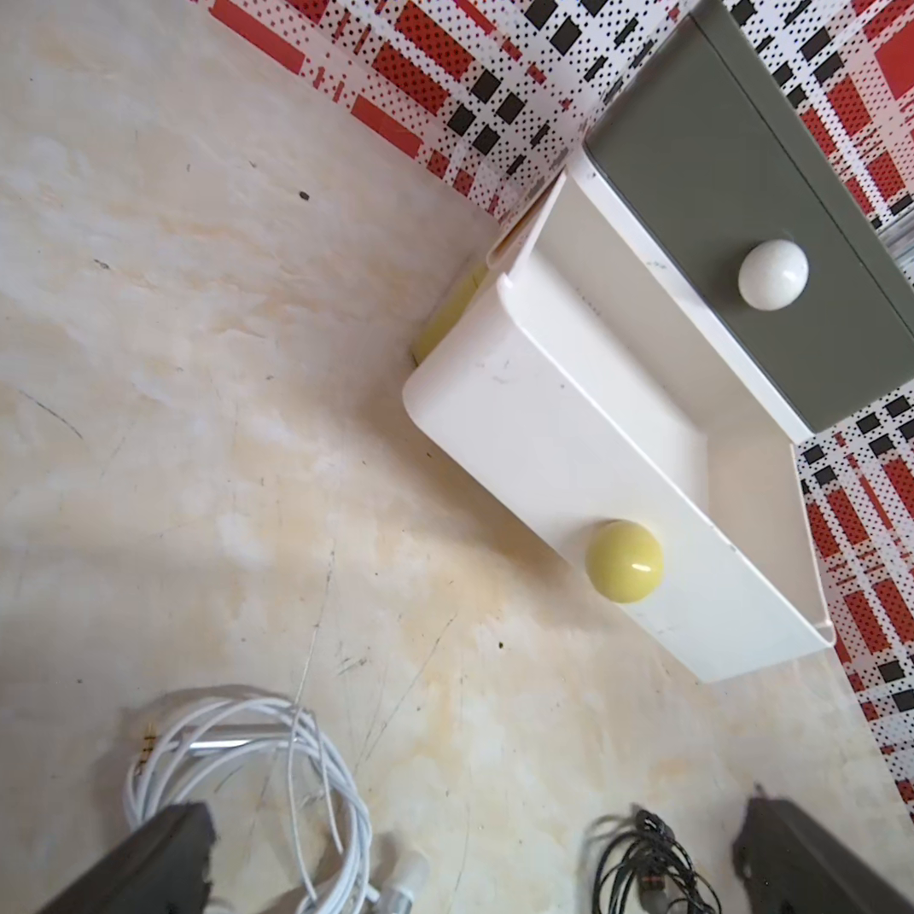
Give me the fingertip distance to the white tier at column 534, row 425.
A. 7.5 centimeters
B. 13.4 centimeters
B
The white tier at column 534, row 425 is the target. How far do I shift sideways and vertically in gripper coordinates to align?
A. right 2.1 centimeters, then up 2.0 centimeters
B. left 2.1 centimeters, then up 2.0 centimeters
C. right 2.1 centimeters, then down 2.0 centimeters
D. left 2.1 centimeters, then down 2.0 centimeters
A
